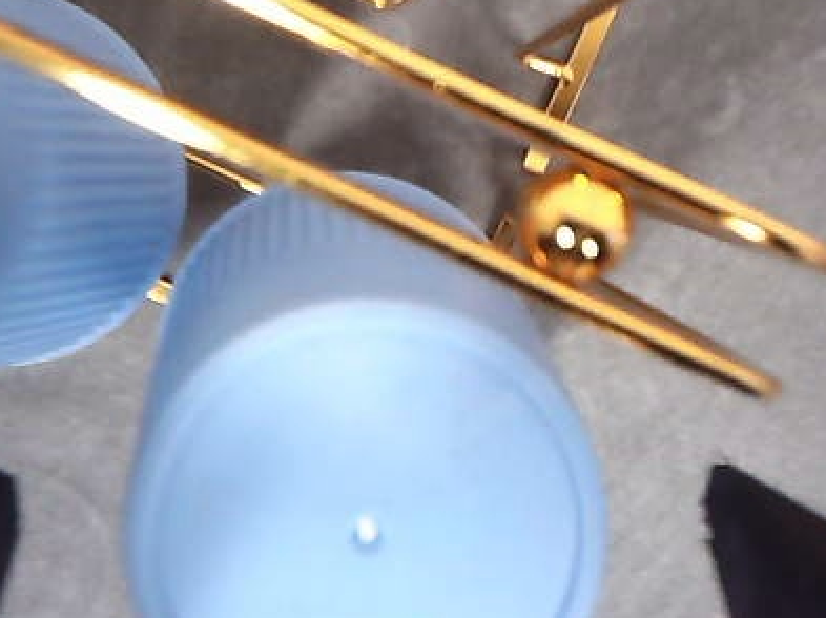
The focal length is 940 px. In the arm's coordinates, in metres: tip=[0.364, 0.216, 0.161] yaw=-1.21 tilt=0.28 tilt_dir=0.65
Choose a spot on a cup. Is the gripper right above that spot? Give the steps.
Cup: at (366, 516)
Going straight down, the gripper lands at: (369, 500)
Offset right in the picture ~ 0.001 m
Offset up in the picture ~ 0.003 m
Picture right, in the arm's axes = (cos(yaw), sin(yaw)) = (cos(-1.21), sin(-1.21)) = (0.353, -0.936)
Picture up, in the arm's axes = (-sin(yaw), cos(yaw)) = (0.936, 0.353)
Move = offset right * picture right + offset up * picture up = 0.001 * (0.353, -0.936) + 0.003 * (0.936, 0.353) = (0.003, 0.000) m
Goal = tip + move = (0.364, 0.216) + (0.003, 0.000) = (0.367, 0.216) m
Length of the move = sqrt(0.003**2 + 0.000**2) = 0.003 m
Lined up (within 0.02 m)? 0.003 < 0.02, so yes
